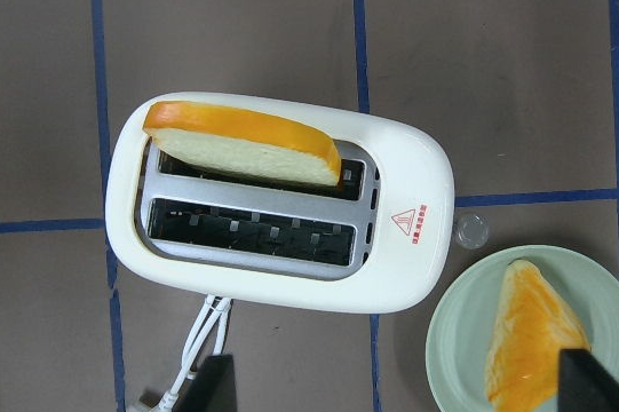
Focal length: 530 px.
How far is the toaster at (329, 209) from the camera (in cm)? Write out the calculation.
Physical span ≈ 21.9 cm
Edges: (109, 177), (451, 227)
Apparent span = √((451 - 109)² + (227 - 177)²) = 346 px
Depth = focal length × physical span / apparent span = 530 × 21.9 / 346 = 33.5 cm
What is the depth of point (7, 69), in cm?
49.8
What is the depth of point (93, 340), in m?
0.506
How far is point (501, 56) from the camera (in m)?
0.499
